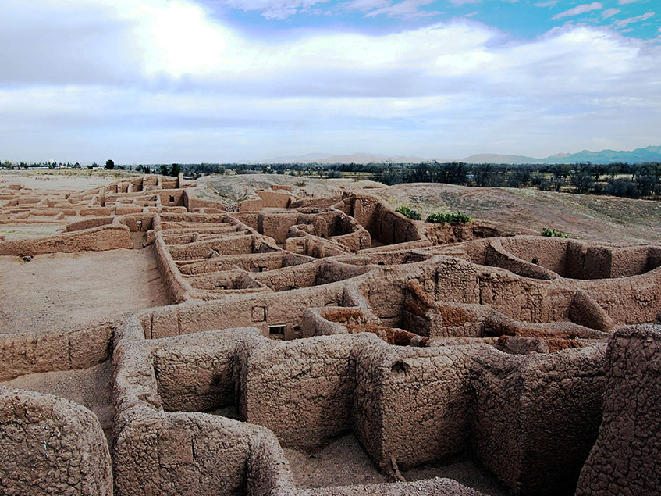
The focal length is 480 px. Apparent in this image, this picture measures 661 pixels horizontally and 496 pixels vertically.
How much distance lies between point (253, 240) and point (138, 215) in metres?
5.99

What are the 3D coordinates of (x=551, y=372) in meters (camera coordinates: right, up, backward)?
(2.24, -1.26, -4.88)

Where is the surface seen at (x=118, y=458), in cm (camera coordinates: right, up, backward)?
(-191, -190, -428)

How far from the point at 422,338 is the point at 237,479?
309cm

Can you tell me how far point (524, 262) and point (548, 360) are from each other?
718 centimetres

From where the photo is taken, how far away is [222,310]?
7.81 m

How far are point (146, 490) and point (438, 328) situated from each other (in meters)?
5.20

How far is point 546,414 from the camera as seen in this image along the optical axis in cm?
488

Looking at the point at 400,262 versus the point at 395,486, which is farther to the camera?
the point at 400,262

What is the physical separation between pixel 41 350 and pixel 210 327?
2.35 metres

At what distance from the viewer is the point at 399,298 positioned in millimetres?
9265

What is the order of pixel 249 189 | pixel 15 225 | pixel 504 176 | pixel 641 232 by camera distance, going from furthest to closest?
pixel 504 176 > pixel 249 189 > pixel 641 232 > pixel 15 225

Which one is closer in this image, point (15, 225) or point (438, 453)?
point (438, 453)

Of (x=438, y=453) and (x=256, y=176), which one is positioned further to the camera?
(x=256, y=176)

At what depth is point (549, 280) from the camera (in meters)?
10.3

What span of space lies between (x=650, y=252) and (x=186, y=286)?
37.5 ft

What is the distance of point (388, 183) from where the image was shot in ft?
200

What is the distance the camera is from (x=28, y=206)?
21.1m

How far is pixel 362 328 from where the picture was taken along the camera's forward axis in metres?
6.91

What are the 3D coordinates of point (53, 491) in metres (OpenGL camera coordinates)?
(-2.00, -1.75, -3.42)

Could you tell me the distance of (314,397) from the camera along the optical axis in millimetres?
5754

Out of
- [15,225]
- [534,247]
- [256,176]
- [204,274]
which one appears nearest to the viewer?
[204,274]

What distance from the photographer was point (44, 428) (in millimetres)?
3343
